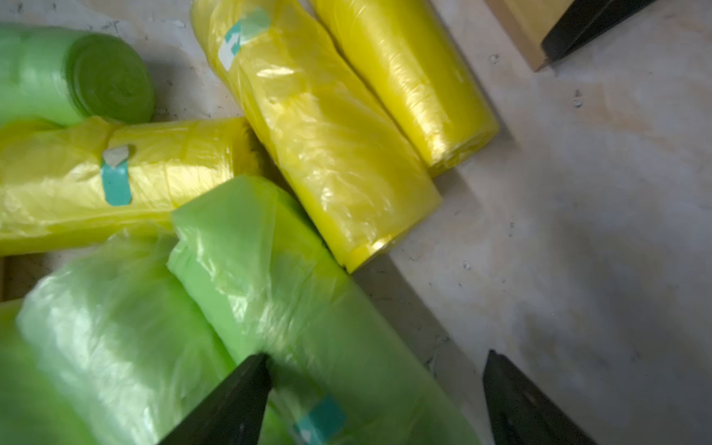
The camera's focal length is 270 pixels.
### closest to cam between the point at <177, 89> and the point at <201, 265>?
The point at <201, 265>.

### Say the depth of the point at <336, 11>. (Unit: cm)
About 12.6 cm.

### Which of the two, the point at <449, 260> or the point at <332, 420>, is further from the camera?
The point at <449, 260>.

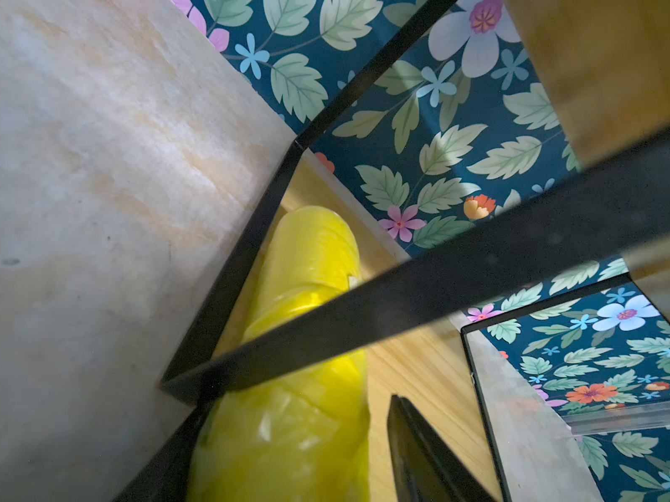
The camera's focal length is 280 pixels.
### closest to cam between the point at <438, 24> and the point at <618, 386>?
The point at <438, 24>.

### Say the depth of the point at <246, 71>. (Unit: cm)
About 28.2 cm.

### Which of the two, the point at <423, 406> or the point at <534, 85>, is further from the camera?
The point at <534, 85>.

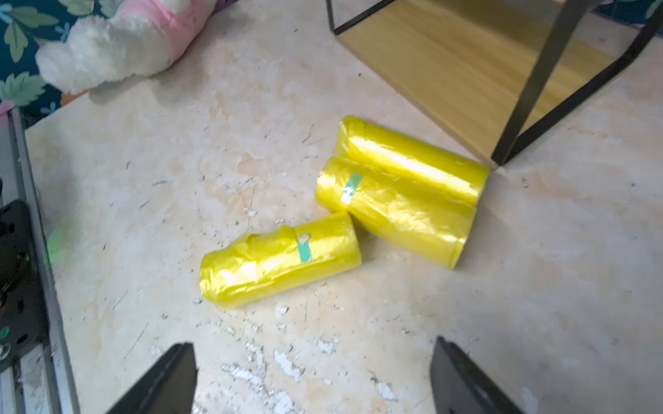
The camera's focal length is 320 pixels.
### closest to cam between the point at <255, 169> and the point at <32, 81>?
The point at <255, 169>.

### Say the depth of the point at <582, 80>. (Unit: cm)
About 36.7 cm.

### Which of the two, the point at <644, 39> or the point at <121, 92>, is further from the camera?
The point at <121, 92>.

